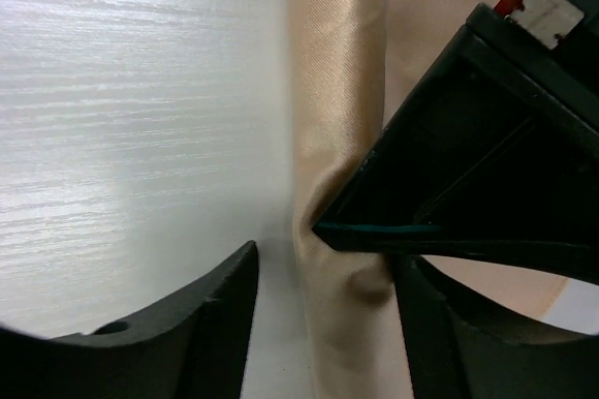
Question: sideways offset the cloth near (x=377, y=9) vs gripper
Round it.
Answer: right by 0.02 m

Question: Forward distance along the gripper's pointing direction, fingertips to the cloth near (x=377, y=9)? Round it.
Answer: roughly 0.06 m

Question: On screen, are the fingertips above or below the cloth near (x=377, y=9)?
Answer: below

